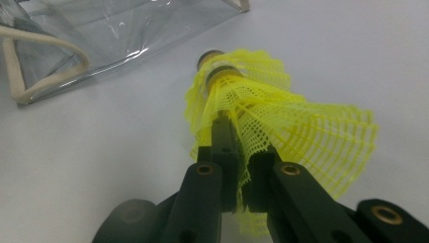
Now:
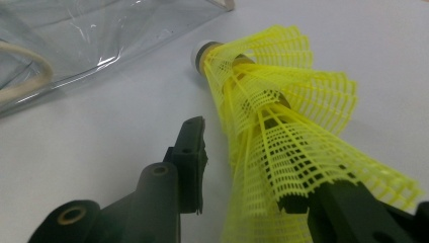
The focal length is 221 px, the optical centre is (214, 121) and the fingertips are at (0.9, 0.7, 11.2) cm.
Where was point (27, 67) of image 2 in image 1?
[70, 58]
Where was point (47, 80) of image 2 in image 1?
[84, 69]
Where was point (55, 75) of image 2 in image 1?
[90, 65]
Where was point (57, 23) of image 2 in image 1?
[94, 22]
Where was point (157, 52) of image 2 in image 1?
[175, 48]
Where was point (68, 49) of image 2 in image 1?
[102, 43]
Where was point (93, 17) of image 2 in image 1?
[124, 16]
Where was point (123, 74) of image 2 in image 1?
[145, 66]
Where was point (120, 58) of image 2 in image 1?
[144, 52]
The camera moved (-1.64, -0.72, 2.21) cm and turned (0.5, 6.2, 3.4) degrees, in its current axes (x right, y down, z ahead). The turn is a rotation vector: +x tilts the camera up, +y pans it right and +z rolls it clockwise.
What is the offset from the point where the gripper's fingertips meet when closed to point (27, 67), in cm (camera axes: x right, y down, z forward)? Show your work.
In image 1: (70, 58)
Lens distortion: small
With the camera's turn undone = (70, 58) rotated by (-0.5, -6.2, -3.4) degrees = (30, 65)
Disparity in x = 30 - 27 = 3 px, too small to triangulate
Depth ≈ 17.4 cm
Right of the camera ≈ -14.9 cm
Down from the camera ≈ -4.3 cm
From the fingertips = (right, down, depth) - fingertips = (-14.9, -4.3, 17.4) - (0.9, 0.7, 11.2) = (-15.8, -5.0, 6.2) cm
Would the fingertips close on that exact spot? no
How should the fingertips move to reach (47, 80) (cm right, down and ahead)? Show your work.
In image 1: (84, 69)
Lens distortion: small
With the camera's turn undone = (84, 69) rotated by (-0.5, -6.2, -3.4) degrees = (47, 76)
Disparity in y = 76 - 80 = -4 px, too small to triangulate
Depth ≈ 16.0 cm
Right of the camera ≈ -12.3 cm
Down from the camera ≈ -3.0 cm
From the fingertips = (right, down, depth) - fingertips = (-12.3, -3.0, 16.0) - (0.9, 0.7, 11.2) = (-13.2, -3.7, 4.8) cm
Would the fingertips close on that exact spot? no
